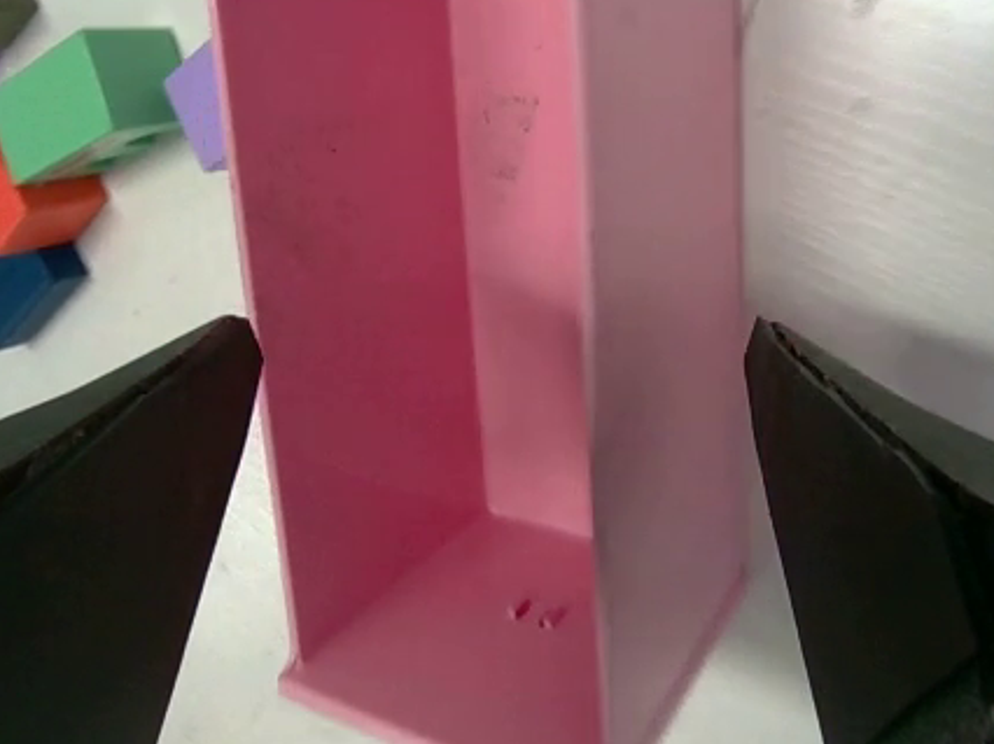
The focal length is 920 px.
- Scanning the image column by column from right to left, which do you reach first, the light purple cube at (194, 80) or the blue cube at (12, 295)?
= the light purple cube
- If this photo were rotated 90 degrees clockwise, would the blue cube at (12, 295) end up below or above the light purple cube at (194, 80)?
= above
